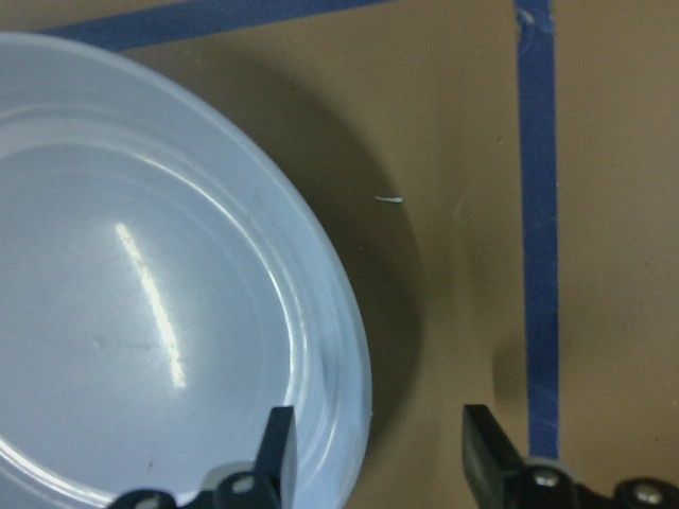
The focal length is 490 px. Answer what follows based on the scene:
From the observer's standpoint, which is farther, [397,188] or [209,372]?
[209,372]

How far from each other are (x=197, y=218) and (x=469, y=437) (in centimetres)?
10.9

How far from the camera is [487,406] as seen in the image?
0.166 meters

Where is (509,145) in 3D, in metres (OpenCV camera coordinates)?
(0.048, -0.031, 0.142)

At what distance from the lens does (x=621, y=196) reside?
14.1 cm

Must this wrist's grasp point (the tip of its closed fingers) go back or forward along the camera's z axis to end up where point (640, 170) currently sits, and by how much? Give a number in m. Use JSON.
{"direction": "back", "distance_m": 0.022}

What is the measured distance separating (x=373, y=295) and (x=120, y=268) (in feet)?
0.284

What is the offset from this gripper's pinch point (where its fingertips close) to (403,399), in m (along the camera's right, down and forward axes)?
(0.010, -0.008, 0.010)

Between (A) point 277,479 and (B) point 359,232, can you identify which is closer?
(A) point 277,479

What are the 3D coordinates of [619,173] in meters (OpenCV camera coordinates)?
(0.079, -0.023, 0.140)

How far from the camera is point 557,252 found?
5.84 inches

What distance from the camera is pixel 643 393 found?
0.516 ft

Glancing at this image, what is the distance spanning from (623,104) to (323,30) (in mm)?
85

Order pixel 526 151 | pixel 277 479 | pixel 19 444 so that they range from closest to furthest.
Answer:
pixel 277 479, pixel 526 151, pixel 19 444

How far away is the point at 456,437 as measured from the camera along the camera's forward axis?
0.171 meters

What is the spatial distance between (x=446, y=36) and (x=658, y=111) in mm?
61

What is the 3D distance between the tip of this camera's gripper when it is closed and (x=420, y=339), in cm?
3.3

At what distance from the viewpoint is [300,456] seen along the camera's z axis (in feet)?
0.606

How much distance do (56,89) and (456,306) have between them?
5.58 inches

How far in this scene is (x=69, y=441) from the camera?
0.628 ft

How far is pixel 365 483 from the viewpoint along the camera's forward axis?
7.17 inches

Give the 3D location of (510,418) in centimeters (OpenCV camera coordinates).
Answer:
(5.7, 5.5, 16.6)

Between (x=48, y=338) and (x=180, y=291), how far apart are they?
0.057 metres

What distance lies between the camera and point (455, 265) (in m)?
0.154

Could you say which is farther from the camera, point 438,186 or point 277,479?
point 438,186

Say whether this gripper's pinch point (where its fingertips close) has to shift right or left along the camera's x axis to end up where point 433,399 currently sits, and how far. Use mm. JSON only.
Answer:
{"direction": "right", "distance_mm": 20}

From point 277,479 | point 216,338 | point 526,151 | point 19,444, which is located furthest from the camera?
point 19,444
